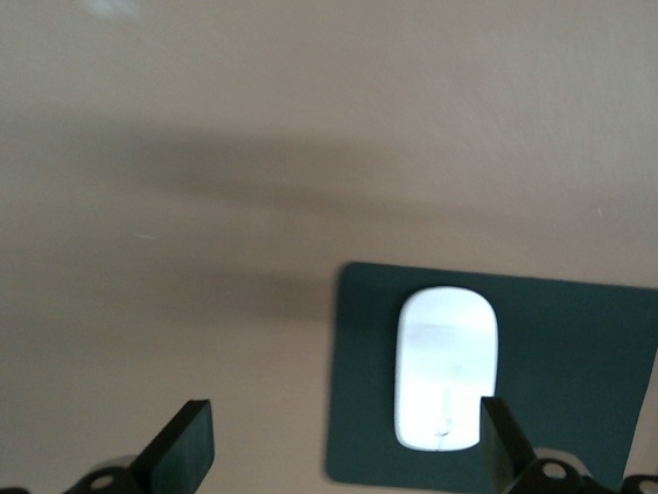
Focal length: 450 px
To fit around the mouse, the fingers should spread 63 mm.
